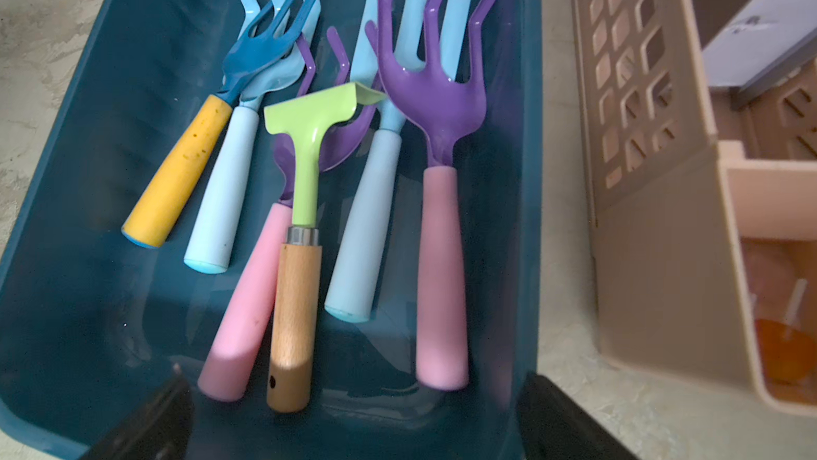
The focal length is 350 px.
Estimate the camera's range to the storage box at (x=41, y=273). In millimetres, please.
Approximately 187mm.
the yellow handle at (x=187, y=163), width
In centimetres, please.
It measures about 2.4cm.
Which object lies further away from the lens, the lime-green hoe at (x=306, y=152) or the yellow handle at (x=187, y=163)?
Looks like the yellow handle.
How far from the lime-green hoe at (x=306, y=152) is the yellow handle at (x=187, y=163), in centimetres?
About 9.3cm, straight-line.
